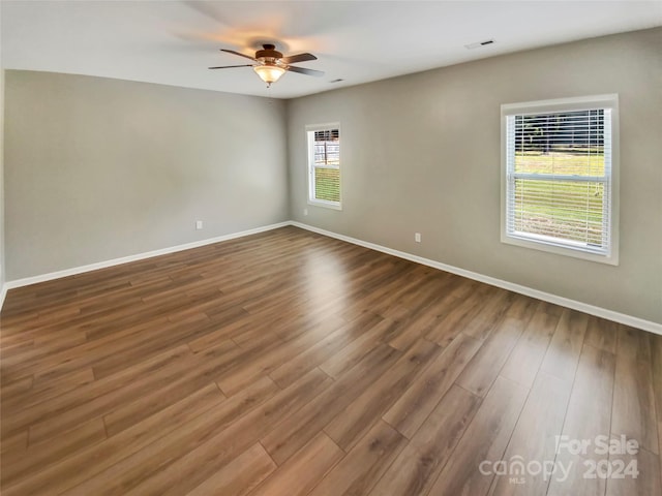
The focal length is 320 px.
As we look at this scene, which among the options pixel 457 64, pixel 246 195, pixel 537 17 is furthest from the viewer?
pixel 246 195

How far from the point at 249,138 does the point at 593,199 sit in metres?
5.30

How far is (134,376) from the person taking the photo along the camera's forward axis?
2.40 metres

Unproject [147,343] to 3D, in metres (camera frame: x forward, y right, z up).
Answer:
(2.82, -1.60, -0.84)

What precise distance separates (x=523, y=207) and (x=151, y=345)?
159 inches

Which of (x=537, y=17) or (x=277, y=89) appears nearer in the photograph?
(x=537, y=17)

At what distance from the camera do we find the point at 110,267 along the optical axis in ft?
15.6

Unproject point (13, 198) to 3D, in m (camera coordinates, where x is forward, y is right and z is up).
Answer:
(3.93, -3.86, 0.60)

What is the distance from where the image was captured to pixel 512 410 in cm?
203

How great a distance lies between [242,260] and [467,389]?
3625mm

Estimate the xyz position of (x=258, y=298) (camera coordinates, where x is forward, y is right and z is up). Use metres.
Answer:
(3.68, -0.83, -0.57)

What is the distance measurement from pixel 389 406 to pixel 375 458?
40 centimetres

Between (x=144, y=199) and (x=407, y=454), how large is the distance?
16.3 feet

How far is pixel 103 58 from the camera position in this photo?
3.48 meters

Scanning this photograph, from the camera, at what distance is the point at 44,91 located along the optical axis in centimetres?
400

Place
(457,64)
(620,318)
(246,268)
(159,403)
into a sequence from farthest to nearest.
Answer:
1. (246,268)
2. (457,64)
3. (620,318)
4. (159,403)

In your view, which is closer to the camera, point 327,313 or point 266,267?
point 327,313

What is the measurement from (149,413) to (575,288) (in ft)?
12.9

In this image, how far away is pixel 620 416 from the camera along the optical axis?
6.47ft

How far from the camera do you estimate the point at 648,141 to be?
2.75 m

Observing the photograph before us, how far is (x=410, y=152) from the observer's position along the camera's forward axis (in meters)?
4.59

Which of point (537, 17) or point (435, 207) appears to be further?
point (435, 207)

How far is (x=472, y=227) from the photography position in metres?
4.09
